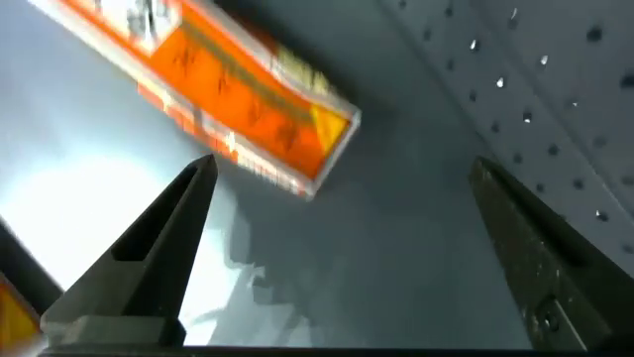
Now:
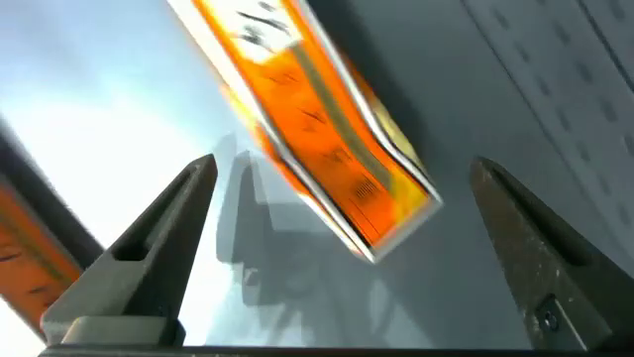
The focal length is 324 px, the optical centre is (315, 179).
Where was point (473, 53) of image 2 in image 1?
[401, 64]
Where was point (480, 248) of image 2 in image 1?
[419, 253]
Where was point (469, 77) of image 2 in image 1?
[399, 88]
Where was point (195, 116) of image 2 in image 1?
[133, 138]
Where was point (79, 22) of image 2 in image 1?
[19, 55]
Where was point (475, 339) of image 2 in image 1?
[419, 345]
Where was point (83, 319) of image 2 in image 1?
on the gripper
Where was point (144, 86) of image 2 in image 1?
[82, 112]
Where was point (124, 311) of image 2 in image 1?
on the gripper
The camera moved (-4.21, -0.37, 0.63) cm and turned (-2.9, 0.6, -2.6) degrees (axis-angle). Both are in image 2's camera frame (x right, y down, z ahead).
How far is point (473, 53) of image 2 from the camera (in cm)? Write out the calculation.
Match in image 1: (401, 64)
Lens distortion: small
Without the rotation = (401, 64) rotated by (2.9, -0.6, 2.6) degrees = (405, 50)
Shift in x = 405 - 473 = -68 px
Pixels from centre = 405 - 315 = 90 px
Depth = (focal length * move right - pixels from centre * move ahead) / shift = (324 * (-4.21) - 90 * 0.63) / (-68) = (-1364.04 - 56.7) / (-68) = -1420.74 / (-68) = 20.9 cm
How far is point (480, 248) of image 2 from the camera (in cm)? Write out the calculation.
Match in image 1: (419, 253)
Lens distortion: small
Without the rotation = (419, 253) rotated by (2.9, -0.6, 2.6) degrees = (411, 240)
Shift in x = 411 - 480 = -69 px
Pixels from centre = 411 - 315 = 96 px
Depth = (focal length * move right - pixels from centre * move ahead) / shift = (324 * (-4.21) - 96 * 0.63) / (-69) = (-1364.04 - 60.48) / (-69) = -1424.52 / (-69) = 20.6 cm
